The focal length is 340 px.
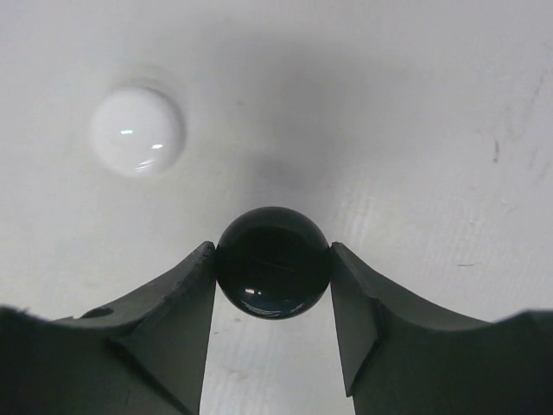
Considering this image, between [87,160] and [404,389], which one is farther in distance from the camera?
[87,160]

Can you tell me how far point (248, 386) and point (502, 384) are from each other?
20.7cm

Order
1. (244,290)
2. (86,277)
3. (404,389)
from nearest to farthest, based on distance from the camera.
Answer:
1. (404,389)
2. (244,290)
3. (86,277)

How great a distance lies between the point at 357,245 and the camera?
0.204 metres

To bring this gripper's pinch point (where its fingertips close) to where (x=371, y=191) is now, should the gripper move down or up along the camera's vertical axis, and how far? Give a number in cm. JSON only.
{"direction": "up", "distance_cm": 2.8}

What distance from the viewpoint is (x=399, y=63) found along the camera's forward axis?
189 mm

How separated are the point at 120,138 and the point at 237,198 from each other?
0.072 meters

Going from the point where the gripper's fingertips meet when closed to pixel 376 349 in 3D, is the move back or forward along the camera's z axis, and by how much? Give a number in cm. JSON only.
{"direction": "back", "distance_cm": 6.7}

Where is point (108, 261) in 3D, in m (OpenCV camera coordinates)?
(-0.107, 0.033, 0.211)

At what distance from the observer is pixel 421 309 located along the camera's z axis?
0.254 feet

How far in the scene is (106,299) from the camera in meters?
0.215

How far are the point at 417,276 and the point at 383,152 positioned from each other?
0.258 feet

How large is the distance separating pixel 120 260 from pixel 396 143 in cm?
18.3

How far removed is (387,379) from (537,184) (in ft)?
0.605

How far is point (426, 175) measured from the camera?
0.647 ft

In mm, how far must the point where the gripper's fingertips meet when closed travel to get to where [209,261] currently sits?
33

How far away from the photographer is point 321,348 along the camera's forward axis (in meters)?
0.215

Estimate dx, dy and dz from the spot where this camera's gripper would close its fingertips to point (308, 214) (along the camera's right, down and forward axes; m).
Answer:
(0.020, -0.015, 0.053)

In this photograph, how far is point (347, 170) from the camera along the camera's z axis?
19.8 cm

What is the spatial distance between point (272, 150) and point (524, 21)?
0.155 m

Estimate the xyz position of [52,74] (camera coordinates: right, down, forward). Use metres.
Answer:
(-0.133, -0.079, 0.196)

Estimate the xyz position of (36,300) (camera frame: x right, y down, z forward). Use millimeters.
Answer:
(-157, 59, 217)

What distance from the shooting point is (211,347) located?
21.7 cm

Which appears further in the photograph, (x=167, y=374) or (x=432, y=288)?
(x=432, y=288)

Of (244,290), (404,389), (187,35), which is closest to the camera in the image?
(404,389)

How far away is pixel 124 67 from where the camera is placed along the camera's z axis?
0.637ft
